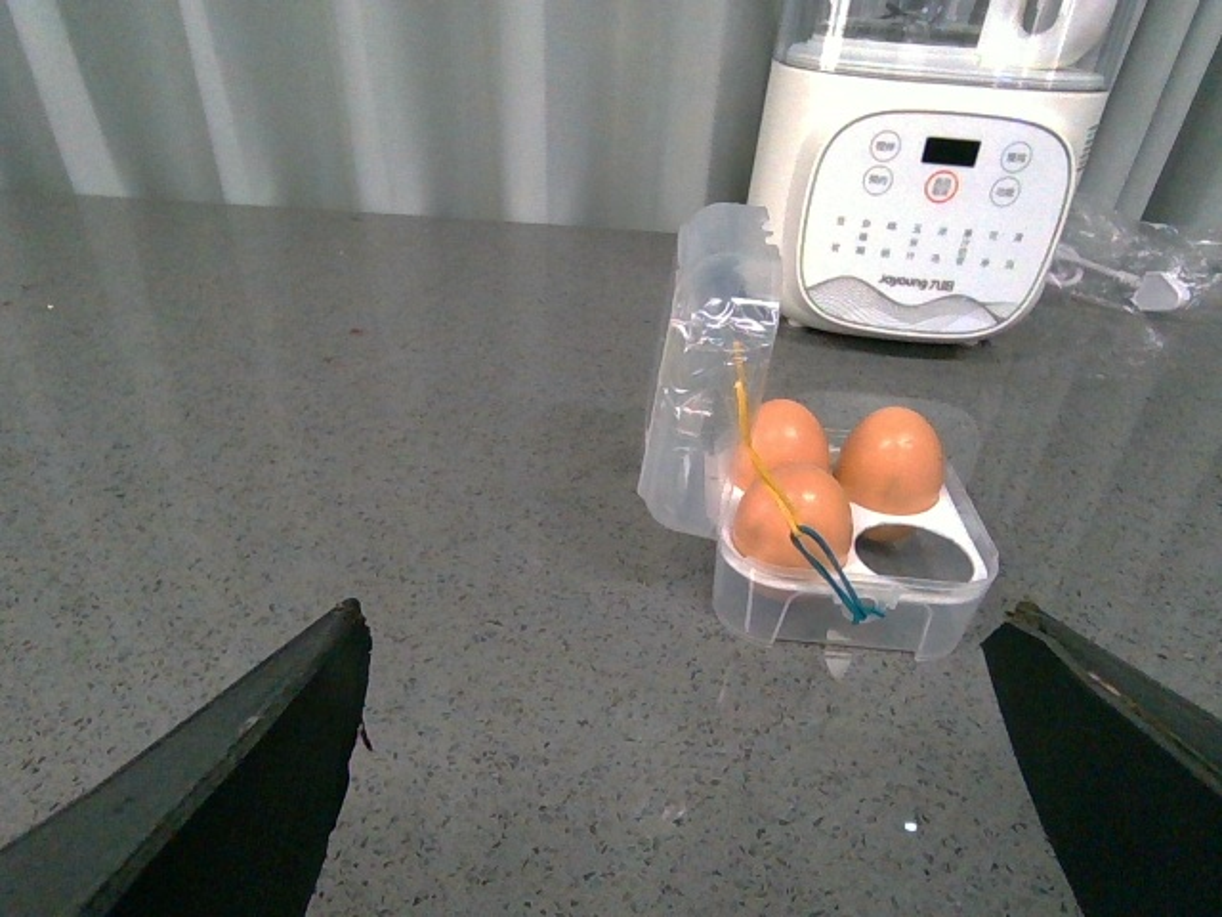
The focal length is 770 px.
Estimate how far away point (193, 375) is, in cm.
45.2
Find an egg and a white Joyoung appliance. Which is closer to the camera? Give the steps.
Egg: pixel (821, 505), depth ≈ 27.1 cm
White Joyoung appliance: pixel (927, 132), depth ≈ 44.5 cm
Compare the depths: 27.1 < 44.5
Answer: egg
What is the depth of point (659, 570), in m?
0.32
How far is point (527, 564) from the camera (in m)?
0.32
